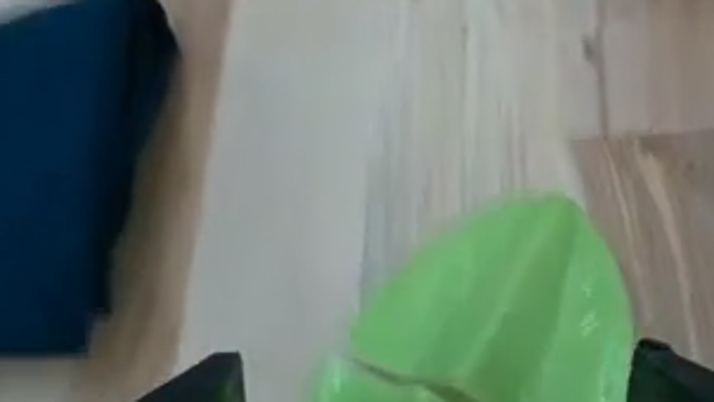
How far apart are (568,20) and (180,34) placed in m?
0.104

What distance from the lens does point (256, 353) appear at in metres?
0.173

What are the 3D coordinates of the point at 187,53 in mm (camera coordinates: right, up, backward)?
(-46, 40, -213)

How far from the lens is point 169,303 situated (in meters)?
0.183

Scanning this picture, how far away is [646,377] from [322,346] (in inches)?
3.38

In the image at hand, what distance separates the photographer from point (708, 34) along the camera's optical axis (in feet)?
0.583

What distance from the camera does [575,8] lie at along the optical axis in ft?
0.620

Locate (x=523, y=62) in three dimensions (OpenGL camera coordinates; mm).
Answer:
(40, 33, -186)

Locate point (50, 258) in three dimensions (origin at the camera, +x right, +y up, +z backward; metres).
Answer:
(-0.066, -0.013, -0.166)

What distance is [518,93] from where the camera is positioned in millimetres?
183

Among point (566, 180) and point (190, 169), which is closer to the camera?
point (566, 180)

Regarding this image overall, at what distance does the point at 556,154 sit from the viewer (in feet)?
0.574

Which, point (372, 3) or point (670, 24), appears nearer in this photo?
point (670, 24)

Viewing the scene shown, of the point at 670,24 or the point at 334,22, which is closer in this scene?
the point at 670,24

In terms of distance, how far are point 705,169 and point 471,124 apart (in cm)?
5.2

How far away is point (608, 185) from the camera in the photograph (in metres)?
0.169

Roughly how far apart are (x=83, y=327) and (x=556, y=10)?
13.3 centimetres

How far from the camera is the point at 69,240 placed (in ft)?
0.548

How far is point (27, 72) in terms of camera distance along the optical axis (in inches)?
7.79

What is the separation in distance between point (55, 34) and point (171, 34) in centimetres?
2.9

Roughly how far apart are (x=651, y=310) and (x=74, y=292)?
0.400ft
